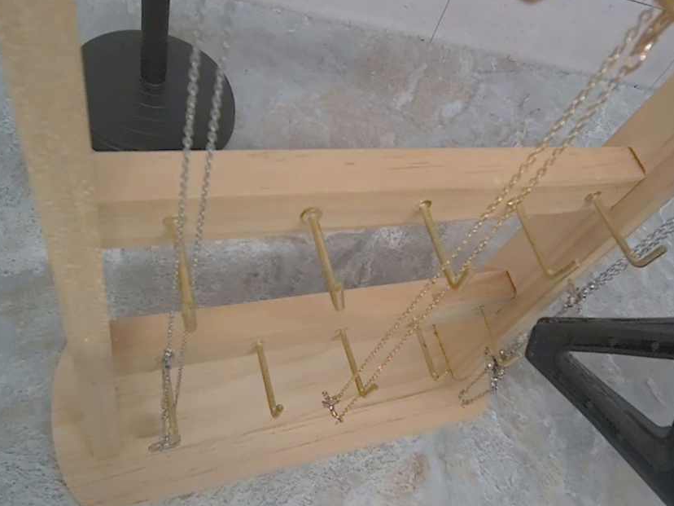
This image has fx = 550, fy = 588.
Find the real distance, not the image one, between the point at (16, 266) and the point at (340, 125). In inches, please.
9.5 in.
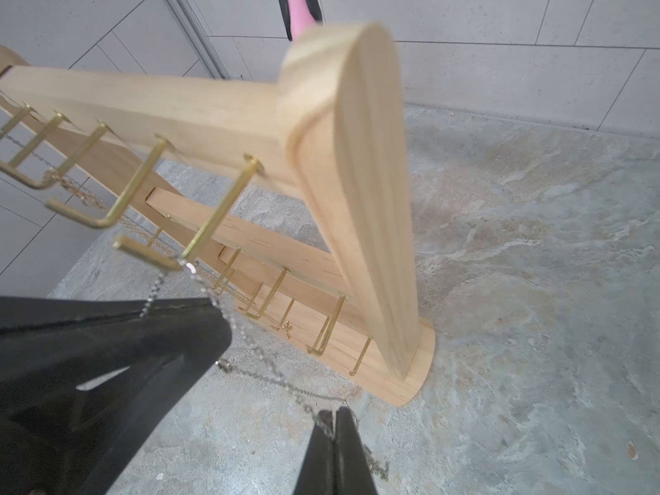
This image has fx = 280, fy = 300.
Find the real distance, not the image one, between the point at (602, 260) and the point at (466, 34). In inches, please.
11.2 in.
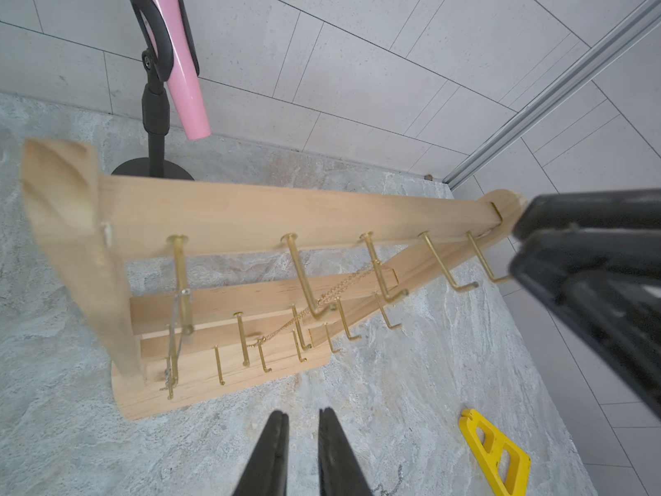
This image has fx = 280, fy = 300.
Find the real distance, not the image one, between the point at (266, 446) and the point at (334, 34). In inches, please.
18.6 in.
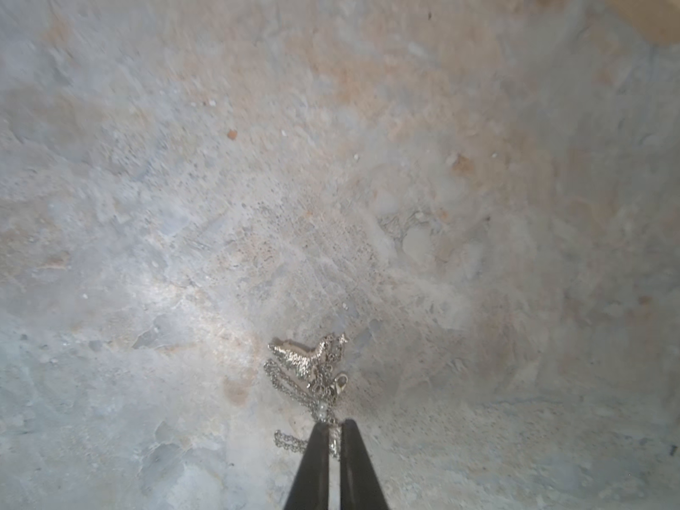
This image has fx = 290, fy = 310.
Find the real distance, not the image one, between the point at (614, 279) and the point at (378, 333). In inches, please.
4.0 in.
